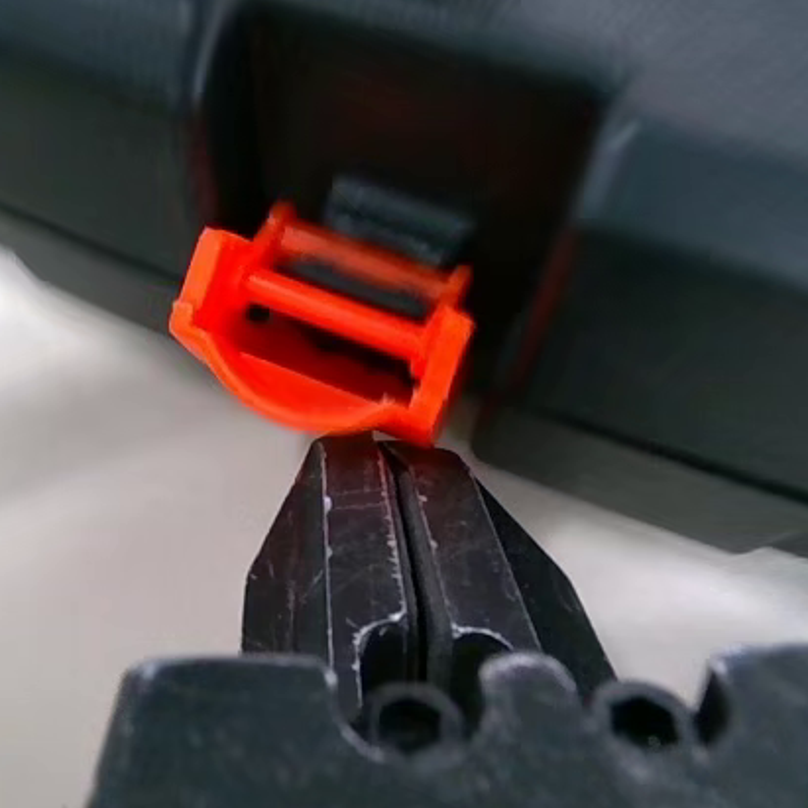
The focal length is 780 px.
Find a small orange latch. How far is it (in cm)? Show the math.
Location: (323, 329)
Endpoints: (186, 280), (458, 376)
Apparent span = sqrt((458 - 186)^2 + (376 - 280)^2) = 288 px
Actual span ≈ 2.8 cm
Depth = focal length * actual span / apparent span = 780 * 2.8 / 288 = 7.6 cm
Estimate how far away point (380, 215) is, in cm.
7.7
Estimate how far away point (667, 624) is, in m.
0.096
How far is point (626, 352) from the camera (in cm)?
7.2
